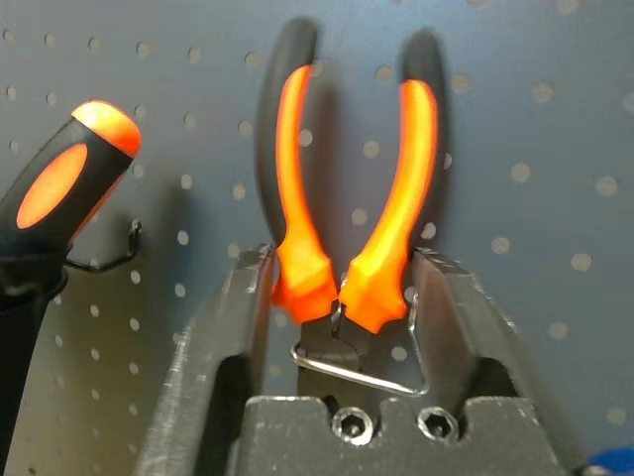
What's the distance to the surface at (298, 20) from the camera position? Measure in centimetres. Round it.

I'd estimate 14 cm.

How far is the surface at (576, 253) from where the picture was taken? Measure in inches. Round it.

Looks like 5 in.

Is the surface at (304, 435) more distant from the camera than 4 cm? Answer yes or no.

Yes.

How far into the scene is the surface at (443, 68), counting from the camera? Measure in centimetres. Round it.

Roughly 13 cm from the viewpoint.

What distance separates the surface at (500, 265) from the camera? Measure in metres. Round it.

That's 0.14 m.

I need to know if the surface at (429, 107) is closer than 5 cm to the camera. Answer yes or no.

No.

